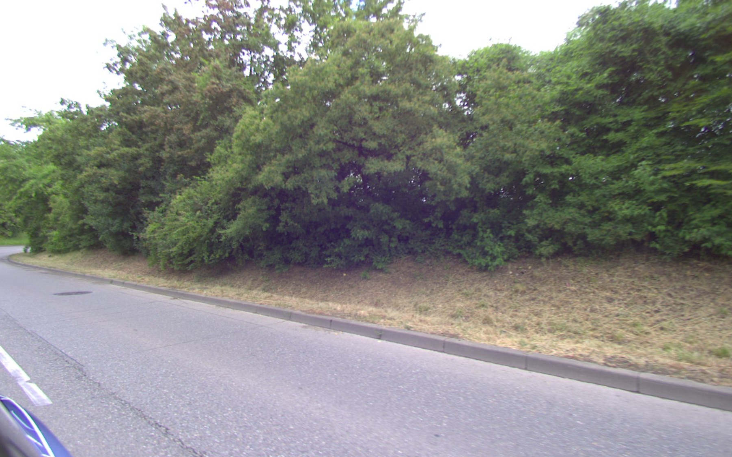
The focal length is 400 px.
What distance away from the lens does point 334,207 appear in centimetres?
864

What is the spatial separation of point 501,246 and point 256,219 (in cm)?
539

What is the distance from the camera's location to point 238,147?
979cm

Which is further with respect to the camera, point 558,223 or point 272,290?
point 272,290

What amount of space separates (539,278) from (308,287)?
16.5 ft

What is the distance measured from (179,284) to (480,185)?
867 cm

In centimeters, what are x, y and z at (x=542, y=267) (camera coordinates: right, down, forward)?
(303, 66, 703)

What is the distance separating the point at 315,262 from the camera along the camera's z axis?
34.2ft

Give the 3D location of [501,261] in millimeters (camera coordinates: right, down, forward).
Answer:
(2359, 558, 7092)

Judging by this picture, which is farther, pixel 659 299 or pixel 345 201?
pixel 345 201

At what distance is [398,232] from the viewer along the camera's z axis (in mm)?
8756

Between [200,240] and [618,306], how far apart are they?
10079 mm

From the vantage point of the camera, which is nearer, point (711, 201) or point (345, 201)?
point (711, 201)

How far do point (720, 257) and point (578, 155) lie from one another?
2426 millimetres

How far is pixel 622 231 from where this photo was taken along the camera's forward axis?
625 centimetres

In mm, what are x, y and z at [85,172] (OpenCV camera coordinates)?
(-12275, -2361, 17441)

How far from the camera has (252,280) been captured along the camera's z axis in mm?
10802

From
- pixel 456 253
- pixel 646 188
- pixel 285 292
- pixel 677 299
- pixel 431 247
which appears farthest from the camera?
pixel 285 292

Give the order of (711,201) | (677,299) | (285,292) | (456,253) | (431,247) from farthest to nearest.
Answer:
1. (285,292)
2. (431,247)
3. (456,253)
4. (711,201)
5. (677,299)

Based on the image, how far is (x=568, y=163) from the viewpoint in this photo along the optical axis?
266 inches

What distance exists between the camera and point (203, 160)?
13805 millimetres

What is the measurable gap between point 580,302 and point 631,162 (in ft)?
7.95

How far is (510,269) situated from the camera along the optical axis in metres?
7.33
